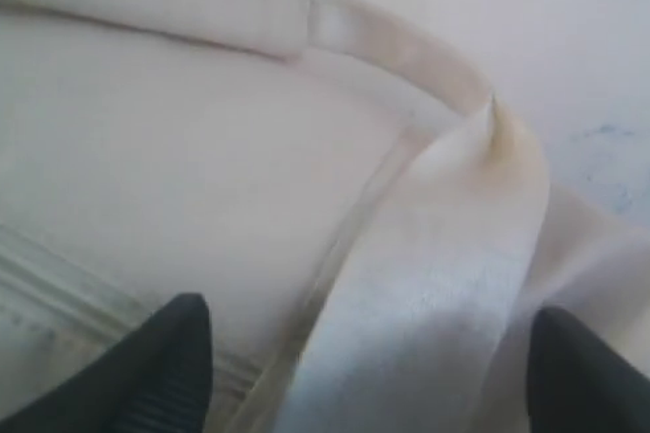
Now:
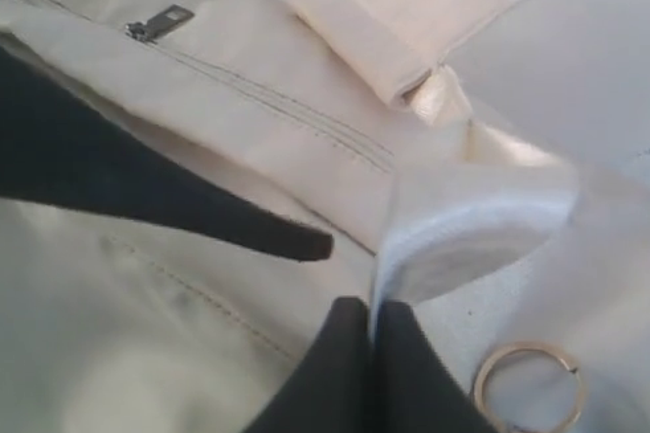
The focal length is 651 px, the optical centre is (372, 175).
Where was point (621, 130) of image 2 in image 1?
[561, 103]
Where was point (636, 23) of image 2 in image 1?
out of view
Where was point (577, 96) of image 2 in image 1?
[500, 58]
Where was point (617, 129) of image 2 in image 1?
[556, 101]
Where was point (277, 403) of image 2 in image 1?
on the gripper
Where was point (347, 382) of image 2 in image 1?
on the gripper
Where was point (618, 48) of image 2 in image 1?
out of view
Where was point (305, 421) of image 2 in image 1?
on the gripper
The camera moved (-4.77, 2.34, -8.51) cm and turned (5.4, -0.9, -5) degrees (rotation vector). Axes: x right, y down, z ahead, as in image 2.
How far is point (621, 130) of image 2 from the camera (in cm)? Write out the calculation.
Same point in image 1: (561, 103)
Lens distortion: small
Without the rotation = (561, 103) rotated by (-5.4, 0.9, 5) degrees = (574, 182)
Parallax in y = 182 - 130 = 52 px
Pixels from centre = 182 - 175 = 7 px
Depth = (focal length * move down - pixels from centre * move ahead) / parallax = (651 * 2.34 - 7 * (-8.51)) / 52 = (1523.34 - (-59.57)) / 52 = 1582.91 / 52 = 30.4 cm
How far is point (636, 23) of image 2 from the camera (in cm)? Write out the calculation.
Same point in image 1: out of view, so can't triangulate
Estimated depth: about 30.9 cm
